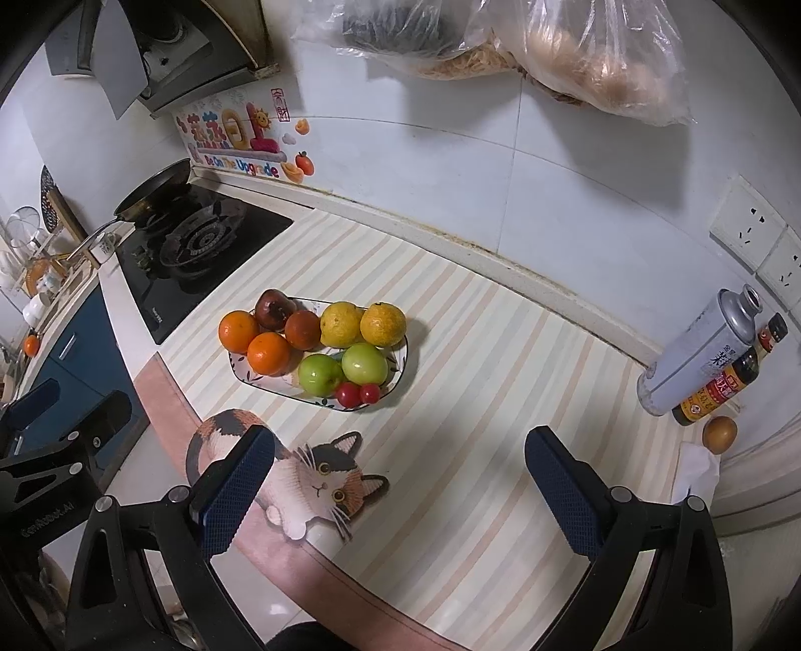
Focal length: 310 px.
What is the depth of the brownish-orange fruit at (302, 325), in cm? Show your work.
Physical size ≈ 5.6 cm
Edge pixels: (302, 310), (302, 350)
Size in pixels = 350 - 310 = 40 px
Distance = focal length × physical size / size in pixels = 310 × 5.6 / 40 = 43.4 cm
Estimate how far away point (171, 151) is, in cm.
80.8
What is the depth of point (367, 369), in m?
0.371
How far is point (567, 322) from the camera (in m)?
0.446
